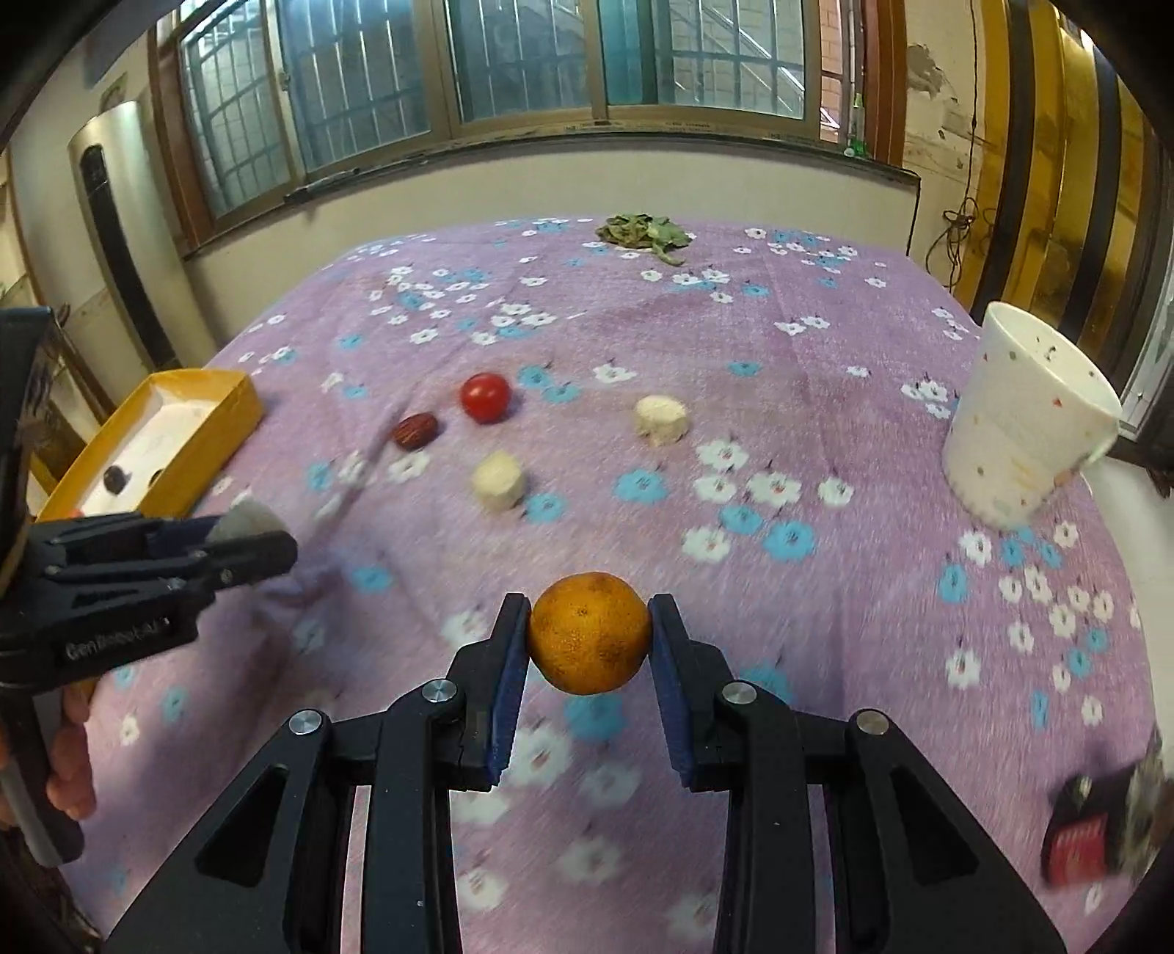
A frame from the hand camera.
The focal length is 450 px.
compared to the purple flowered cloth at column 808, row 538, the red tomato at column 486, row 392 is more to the left in this shot.
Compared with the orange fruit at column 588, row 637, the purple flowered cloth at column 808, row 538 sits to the right in the photo.
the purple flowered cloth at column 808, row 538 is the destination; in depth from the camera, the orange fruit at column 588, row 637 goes farther
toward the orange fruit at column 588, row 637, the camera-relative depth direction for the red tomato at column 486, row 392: closer
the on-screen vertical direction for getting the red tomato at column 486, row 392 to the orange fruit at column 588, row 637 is down
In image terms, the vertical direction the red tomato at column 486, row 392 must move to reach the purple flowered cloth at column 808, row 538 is down.
